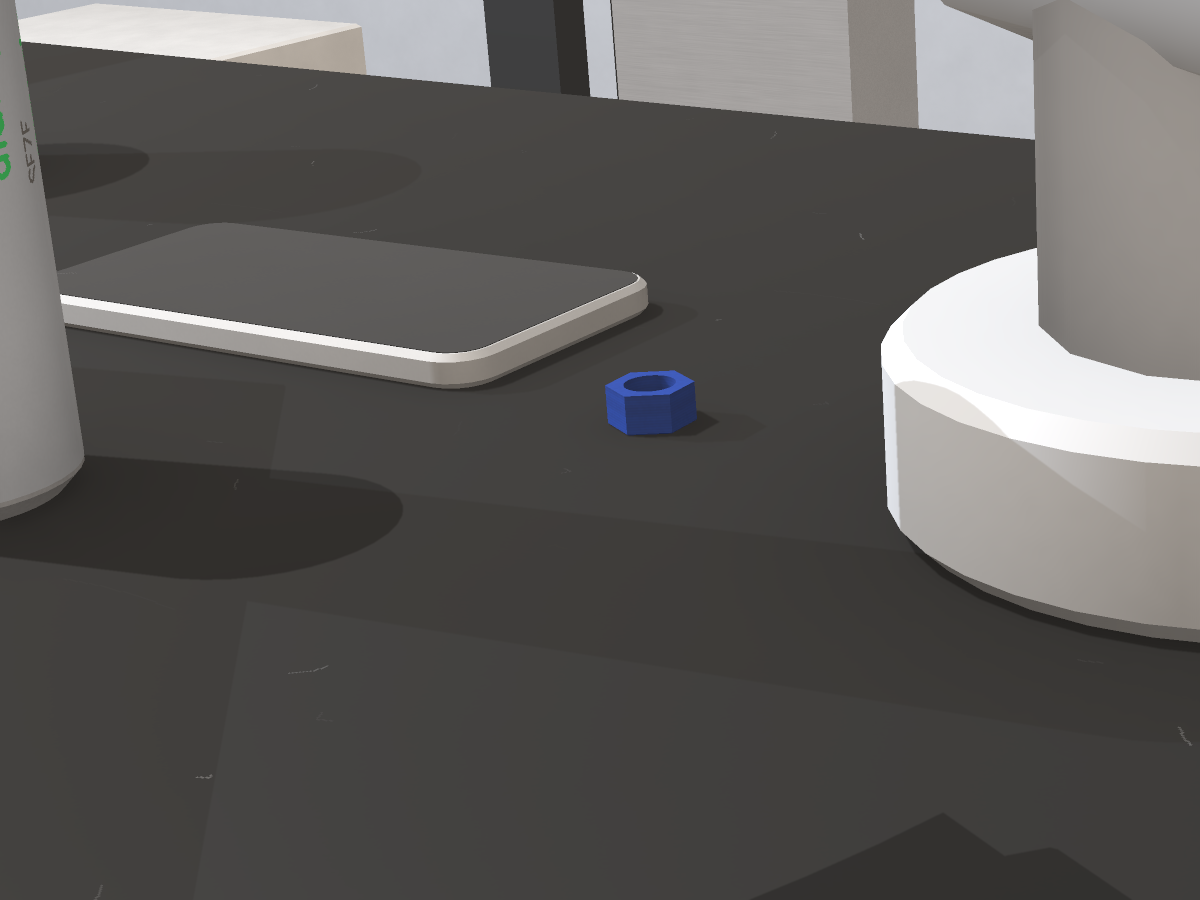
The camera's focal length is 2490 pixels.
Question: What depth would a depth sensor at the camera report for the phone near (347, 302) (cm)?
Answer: Approximately 59.3 centimetres.

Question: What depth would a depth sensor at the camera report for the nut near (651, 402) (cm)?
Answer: Approximately 50.7 centimetres.

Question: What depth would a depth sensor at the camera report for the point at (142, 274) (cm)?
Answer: Approximately 63.3 centimetres.

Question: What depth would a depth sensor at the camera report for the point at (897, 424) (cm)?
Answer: Approximately 43.0 centimetres.

